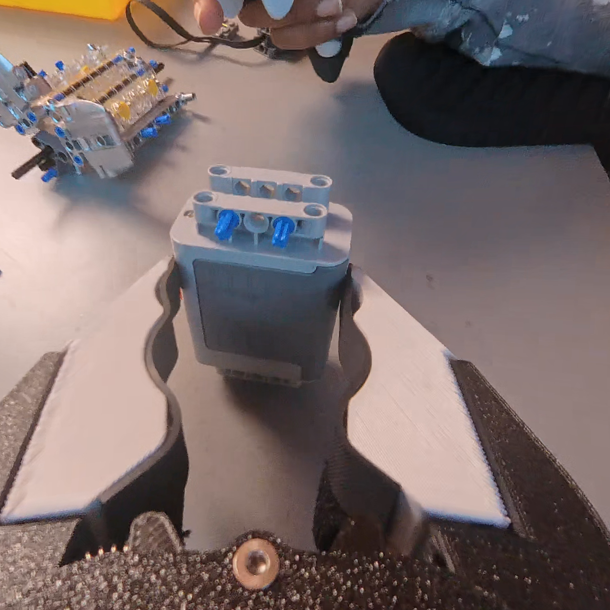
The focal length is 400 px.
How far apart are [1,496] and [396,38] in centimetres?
37.6

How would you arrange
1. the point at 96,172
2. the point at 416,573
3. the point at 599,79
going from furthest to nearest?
the point at 599,79 → the point at 96,172 → the point at 416,573

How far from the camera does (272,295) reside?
12.9 cm

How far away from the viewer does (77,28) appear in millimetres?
310

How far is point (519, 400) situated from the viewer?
7.77 inches

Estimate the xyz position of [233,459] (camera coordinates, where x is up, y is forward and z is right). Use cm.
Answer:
(-6.4, 16.2, -3.1)

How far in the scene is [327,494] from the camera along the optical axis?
0.528 feet

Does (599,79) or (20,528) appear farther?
(599,79)

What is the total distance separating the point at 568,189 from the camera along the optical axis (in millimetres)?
282

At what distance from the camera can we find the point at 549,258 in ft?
0.813

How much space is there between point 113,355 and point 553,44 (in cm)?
34.9

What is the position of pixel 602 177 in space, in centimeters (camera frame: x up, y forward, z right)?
(8.5, 29.4, 19.5)

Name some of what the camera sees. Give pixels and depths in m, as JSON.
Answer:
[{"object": "grey table", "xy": [458, 245], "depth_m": 0.243}, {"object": "grey battery-box brick", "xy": [259, 292], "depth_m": 0.128}]

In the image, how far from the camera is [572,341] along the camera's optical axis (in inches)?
8.65

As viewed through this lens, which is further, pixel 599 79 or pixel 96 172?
pixel 599 79

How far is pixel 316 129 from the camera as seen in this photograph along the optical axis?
11.12 inches

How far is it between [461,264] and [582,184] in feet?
0.395

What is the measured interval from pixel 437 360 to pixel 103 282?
0.553 ft
